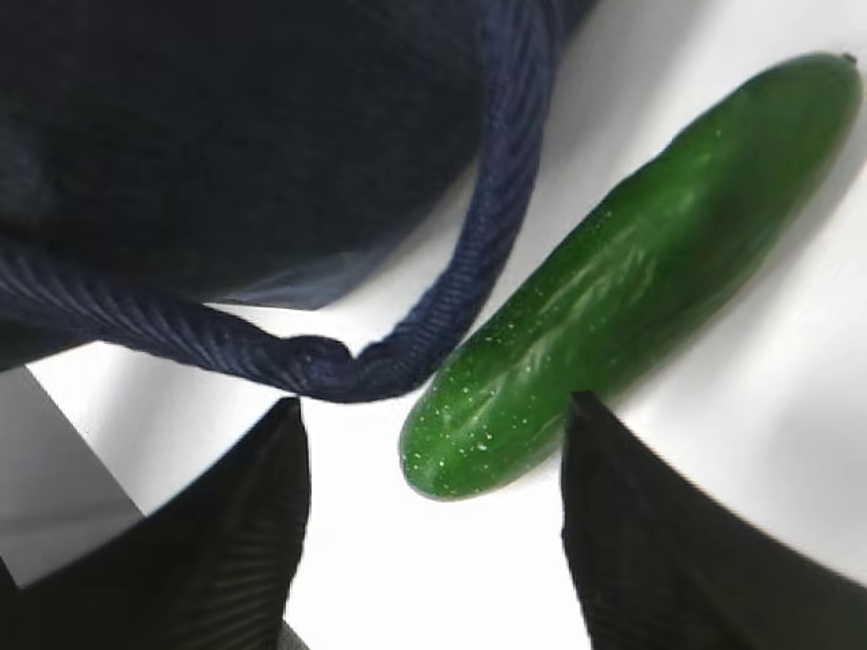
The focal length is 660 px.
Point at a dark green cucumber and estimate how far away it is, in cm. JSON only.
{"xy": [682, 233], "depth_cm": 17.0}
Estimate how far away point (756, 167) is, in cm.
16.5
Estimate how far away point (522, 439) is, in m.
0.190
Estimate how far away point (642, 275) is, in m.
0.173
